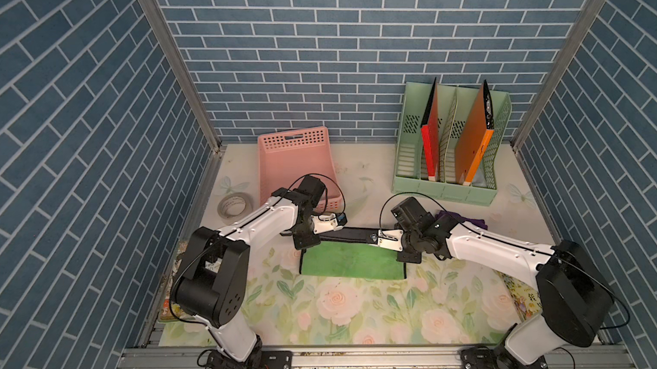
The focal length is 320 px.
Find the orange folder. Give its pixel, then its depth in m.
(469, 153), 0.935 m
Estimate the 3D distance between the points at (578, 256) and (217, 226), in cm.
92.6
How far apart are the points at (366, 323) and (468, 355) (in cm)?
25.5
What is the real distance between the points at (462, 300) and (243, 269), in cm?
62.5
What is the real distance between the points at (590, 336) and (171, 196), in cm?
105.0
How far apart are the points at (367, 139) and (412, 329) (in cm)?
69.3
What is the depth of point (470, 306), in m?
0.853
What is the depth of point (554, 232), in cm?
105.1
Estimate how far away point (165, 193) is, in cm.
93.7
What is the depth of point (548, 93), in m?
1.067
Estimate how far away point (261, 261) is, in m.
0.918
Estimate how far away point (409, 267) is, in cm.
89.9
